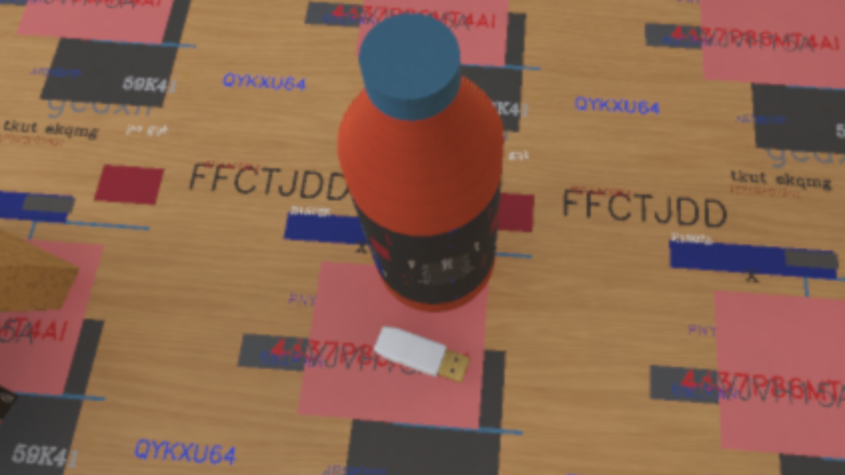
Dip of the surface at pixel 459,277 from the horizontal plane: 90 deg
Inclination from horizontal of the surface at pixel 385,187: 65 deg
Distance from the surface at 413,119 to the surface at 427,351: 6.5 inches
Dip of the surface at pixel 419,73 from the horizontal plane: 0 deg
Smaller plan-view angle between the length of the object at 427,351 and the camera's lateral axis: 21 deg
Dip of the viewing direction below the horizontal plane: 70 deg
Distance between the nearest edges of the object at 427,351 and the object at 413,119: 0.5 inches
